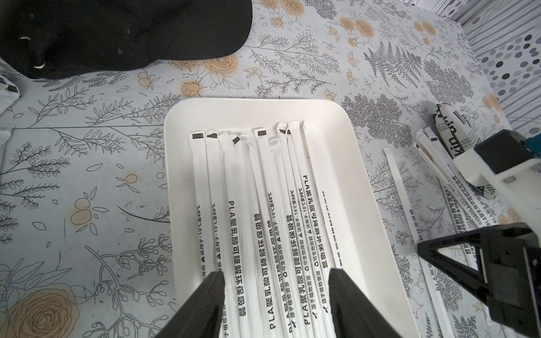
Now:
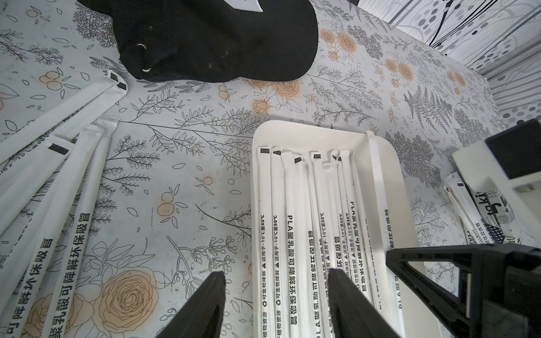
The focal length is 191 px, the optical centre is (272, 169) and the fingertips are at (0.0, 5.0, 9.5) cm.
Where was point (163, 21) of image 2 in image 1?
[40, 4]
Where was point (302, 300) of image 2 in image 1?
[250, 288]
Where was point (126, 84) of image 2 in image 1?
[16, 85]
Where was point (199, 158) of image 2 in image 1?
[119, 156]
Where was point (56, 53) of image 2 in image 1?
out of view
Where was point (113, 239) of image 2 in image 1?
[17, 259]
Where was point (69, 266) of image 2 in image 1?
out of view
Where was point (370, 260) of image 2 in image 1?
[331, 234]
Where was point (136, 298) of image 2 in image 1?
[51, 318]
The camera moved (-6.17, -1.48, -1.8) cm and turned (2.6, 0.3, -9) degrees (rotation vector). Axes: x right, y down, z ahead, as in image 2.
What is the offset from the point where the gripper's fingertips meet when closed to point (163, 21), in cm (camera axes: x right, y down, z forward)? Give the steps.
In image 1: (40, 4)
Lens distortion: small
With the camera's turn undone = (40, 4) rotated by (-2.6, -0.3, 9) degrees = (74, -15)
Parallax in x = 74 - 163 = -89 px
Pixels from centre = 74 - 272 = -198 px
Depth = (focal length × move right - pixels from centre × move ahead) / parallax = (191 × (-6.17) - (-198) × (-1.8)) / (-89) = (-1178.47 - 356.4) / (-89) = -1534.87 / (-89) = 17.2 cm
Right of the camera ≈ -9.9 cm
Down from the camera ≈ -12.6 cm
Offset = (right, down, depth) - fingertips = (-9.9, -12.6, 17.2) - (0.0, 5.0, 9.5) = (-9.9, -17.6, 7.7) cm
Would closing now pinch that exact spot? no
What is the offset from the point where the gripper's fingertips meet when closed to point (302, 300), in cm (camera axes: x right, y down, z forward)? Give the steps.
In image 1: (250, 288)
Lens distortion: small
With the camera's turn undone = (250, 288) rotated by (-2.6, -0.3, 9) degrees = (229, 295)
Parallax in x = 229 - 302 = -73 px
Pixels from centre = 229 - 272 = -43 px
Depth = (focal length × move right - pixels from centre × move ahead) / parallax = (191 × (-6.17) - (-43) × (-1.8)) / (-73) = (-1178.47 - 77.4) / (-73) = -1255.87 / (-73) = 17.2 cm
Right of the camera ≈ 2.7 cm
Down from the camera ≈ 11.0 cm
Offset = (right, down, depth) - fingertips = (2.7, 11.0, 17.2) - (0.0, 5.0, 9.5) = (2.7, 6.0, 7.7) cm
Would closing now pinch that exact spot? no
